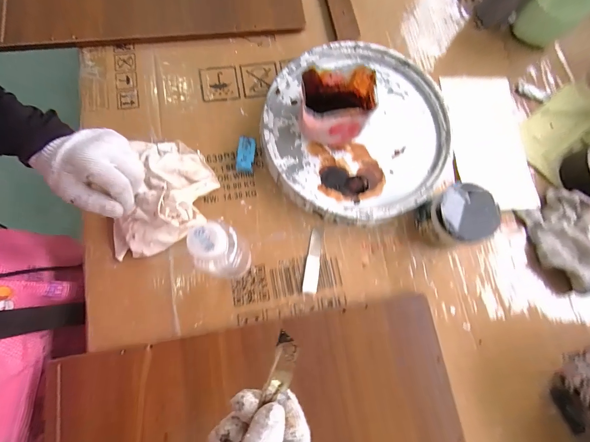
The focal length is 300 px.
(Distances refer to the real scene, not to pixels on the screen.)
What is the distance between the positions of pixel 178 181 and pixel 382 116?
32.7 cm

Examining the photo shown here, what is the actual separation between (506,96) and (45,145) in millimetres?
653

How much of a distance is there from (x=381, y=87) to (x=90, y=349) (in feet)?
1.81

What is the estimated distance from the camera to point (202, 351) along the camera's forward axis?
1.297 feet

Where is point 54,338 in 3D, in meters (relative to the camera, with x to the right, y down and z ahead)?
(-0.344, 0.168, 0.435)

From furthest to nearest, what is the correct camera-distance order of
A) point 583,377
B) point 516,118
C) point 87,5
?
point 87,5, point 516,118, point 583,377

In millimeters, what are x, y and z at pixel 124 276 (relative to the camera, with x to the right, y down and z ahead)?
(-232, 76, 414)

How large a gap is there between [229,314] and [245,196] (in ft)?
0.56

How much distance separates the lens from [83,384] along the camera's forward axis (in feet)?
1.20

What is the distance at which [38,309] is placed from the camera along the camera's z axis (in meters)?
0.38

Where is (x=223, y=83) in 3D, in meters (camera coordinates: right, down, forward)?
(-0.116, -0.224, 0.496)

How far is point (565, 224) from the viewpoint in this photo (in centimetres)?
45.6

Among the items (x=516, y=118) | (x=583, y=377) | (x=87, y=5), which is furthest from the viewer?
(x=87, y=5)

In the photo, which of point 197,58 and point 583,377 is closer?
point 583,377

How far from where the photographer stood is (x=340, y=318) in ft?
1.40

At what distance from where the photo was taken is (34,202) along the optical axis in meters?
0.79

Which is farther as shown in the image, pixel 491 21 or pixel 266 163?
pixel 491 21

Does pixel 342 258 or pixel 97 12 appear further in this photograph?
pixel 97 12

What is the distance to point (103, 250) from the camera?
1.436ft

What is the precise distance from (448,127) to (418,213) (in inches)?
5.44

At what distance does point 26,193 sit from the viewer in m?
0.78

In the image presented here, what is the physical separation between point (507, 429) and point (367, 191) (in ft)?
1.22

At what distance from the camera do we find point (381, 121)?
47.7cm
